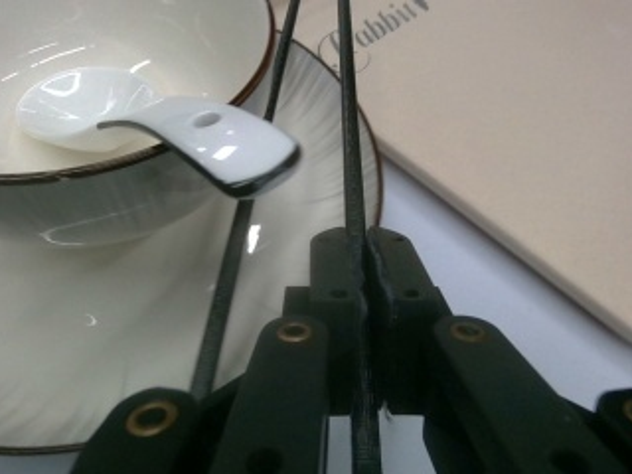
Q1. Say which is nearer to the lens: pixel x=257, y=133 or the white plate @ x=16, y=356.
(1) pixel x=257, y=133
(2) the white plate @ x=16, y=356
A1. 1

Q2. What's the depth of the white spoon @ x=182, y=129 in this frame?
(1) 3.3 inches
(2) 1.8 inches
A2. 1

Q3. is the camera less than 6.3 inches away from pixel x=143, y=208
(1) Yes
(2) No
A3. 1

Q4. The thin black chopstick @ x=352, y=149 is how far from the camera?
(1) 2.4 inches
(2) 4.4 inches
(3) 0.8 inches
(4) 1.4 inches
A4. 2

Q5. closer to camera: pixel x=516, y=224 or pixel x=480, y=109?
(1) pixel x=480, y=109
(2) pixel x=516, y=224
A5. 2

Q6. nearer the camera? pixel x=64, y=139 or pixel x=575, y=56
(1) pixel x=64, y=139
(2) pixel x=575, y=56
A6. 1

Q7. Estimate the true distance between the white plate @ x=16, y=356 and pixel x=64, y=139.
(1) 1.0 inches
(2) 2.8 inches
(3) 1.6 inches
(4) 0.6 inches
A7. 2

